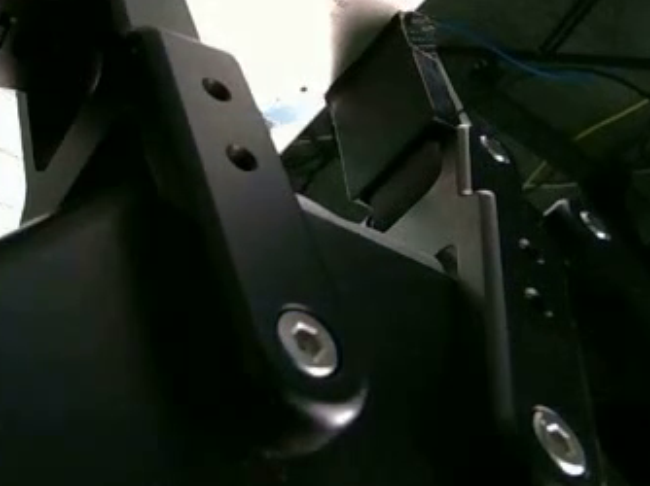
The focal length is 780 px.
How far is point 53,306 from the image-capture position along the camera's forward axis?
0.222ft

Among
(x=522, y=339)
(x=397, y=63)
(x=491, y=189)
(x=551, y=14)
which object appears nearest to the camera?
(x=522, y=339)

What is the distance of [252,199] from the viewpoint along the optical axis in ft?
0.26

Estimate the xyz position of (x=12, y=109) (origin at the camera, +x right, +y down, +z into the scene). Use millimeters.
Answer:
(-166, -70, 389)

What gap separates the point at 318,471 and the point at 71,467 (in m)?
0.02

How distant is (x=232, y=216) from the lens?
7.6 cm

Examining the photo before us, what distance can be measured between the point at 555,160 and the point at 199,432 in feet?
5.06

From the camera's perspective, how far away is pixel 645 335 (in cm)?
12.0

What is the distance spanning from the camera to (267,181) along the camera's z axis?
0.08 m

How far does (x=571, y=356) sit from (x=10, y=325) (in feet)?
0.21

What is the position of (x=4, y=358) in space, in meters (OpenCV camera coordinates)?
(-0.026, 0.010, 0.061)

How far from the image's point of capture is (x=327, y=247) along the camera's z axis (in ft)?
0.31

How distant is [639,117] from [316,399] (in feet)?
5.17

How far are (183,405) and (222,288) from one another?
0.035ft

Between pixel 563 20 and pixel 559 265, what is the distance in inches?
51.56

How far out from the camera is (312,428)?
0.224 feet

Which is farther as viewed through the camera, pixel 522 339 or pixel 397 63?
pixel 397 63

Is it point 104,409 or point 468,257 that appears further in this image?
point 468,257

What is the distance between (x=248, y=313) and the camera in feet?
0.23

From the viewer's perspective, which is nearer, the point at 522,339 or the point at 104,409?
the point at 104,409

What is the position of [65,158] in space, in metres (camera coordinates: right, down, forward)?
(-0.036, -0.011, 0.102)

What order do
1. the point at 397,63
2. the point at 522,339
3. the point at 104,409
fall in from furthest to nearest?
the point at 397,63
the point at 522,339
the point at 104,409

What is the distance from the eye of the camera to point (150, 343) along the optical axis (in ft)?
0.23
